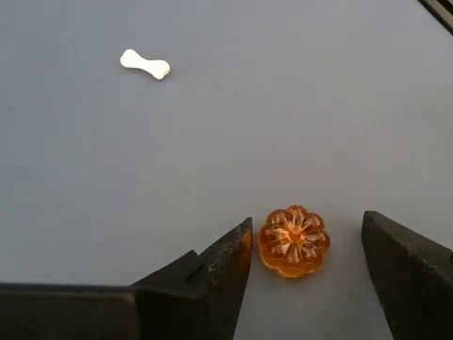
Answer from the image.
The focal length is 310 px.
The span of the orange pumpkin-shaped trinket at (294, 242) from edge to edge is 2.2 centimeters.
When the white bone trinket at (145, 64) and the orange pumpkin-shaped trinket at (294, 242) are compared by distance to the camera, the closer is the orange pumpkin-shaped trinket.
